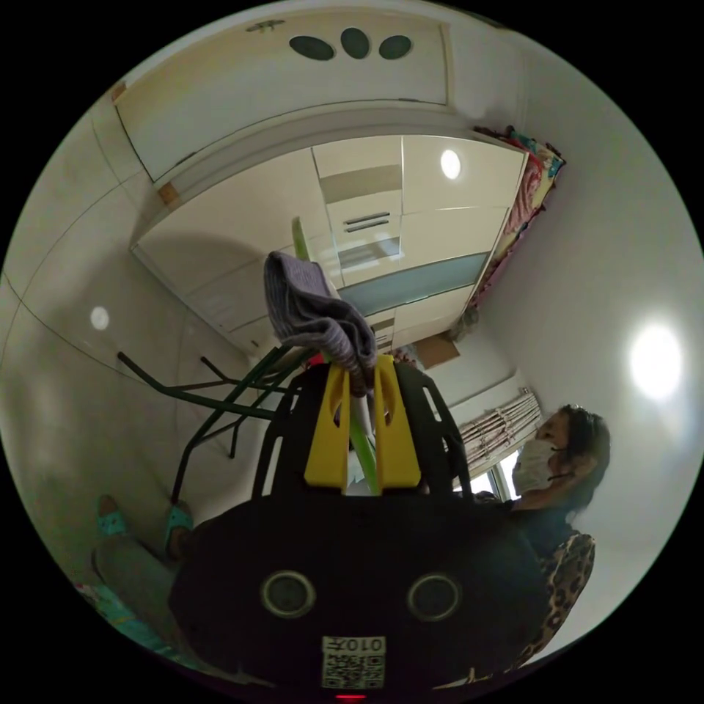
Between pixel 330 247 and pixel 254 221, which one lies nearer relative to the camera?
pixel 254 221

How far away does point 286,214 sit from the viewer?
2.944 ft

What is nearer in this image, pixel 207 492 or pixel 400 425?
pixel 400 425

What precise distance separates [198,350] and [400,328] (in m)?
2.350

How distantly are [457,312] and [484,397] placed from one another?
1.473 meters

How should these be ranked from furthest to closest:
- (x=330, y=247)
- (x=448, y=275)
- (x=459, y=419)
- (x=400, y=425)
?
(x=459, y=419) > (x=448, y=275) > (x=330, y=247) > (x=400, y=425)

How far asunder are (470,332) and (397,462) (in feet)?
11.535

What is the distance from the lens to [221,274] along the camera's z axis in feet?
3.434

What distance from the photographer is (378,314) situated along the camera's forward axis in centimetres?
229.0

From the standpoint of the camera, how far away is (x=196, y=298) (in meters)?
1.109

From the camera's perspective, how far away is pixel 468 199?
43.32 inches

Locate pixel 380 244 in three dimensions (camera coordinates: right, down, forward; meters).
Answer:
(0.186, -0.841, 1.388)

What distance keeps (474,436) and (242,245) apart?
3.506m

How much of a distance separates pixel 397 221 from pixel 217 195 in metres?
1.108

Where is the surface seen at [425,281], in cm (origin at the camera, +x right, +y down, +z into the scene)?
(72.8, -80.1, 199.3)

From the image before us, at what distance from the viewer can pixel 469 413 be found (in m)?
2.953

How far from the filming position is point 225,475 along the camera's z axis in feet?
3.644

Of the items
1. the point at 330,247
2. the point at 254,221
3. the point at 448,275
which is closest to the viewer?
the point at 254,221

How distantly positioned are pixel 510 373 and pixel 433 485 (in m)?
4.012

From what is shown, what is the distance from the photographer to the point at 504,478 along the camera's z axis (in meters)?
2.708

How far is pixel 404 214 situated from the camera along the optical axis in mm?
1169

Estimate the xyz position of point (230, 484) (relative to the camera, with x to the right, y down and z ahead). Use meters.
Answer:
(-0.873, 0.878, 1.114)

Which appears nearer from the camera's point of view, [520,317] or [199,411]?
[199,411]
